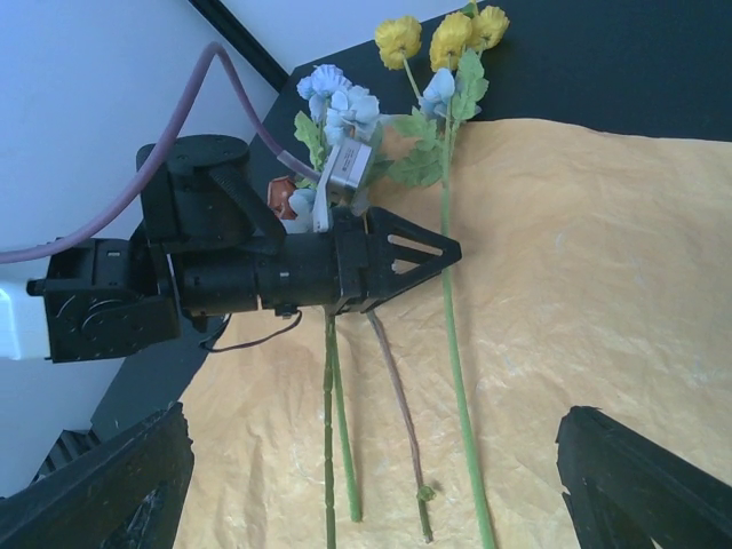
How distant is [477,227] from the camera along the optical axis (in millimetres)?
388

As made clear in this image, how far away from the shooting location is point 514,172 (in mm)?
389

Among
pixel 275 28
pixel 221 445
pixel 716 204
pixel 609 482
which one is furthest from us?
pixel 275 28

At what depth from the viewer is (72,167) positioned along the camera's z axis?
67.3 cm

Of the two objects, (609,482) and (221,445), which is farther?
(221,445)

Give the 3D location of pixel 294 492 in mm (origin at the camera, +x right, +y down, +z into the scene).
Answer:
(-56, 180, 371)

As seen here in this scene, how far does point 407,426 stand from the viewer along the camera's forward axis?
13.29 inches

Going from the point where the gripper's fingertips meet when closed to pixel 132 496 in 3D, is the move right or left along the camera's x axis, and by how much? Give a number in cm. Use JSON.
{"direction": "left", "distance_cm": 4.1}

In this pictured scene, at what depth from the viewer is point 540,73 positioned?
433mm

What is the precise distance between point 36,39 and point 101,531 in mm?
794

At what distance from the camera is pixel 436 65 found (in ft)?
1.67

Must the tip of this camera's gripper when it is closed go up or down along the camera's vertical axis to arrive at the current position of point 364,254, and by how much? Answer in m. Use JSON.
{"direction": "up", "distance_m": 0.048}

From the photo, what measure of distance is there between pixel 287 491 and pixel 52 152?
60.5 centimetres

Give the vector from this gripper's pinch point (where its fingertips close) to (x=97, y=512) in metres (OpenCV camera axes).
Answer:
(-0.041, 0.001, -0.031)

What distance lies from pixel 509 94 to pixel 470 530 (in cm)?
38.8

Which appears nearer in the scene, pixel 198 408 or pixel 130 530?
pixel 130 530

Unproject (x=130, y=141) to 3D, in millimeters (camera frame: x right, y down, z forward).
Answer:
(-376, -220, 724)

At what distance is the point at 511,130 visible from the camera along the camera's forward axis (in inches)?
16.26

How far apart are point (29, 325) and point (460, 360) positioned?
0.928 ft

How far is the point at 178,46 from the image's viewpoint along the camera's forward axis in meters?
0.76

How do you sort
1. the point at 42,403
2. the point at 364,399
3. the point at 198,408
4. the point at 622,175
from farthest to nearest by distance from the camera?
the point at 42,403 > the point at 198,408 > the point at 364,399 > the point at 622,175

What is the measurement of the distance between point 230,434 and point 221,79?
649 millimetres

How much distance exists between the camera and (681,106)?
0.33 metres

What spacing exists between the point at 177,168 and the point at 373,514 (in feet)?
0.88

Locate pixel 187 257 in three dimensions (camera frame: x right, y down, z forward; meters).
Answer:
(-0.112, -0.012, 0.287)

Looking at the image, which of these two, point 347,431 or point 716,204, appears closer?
point 716,204

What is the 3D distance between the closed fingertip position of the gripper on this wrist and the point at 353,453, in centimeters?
28.2
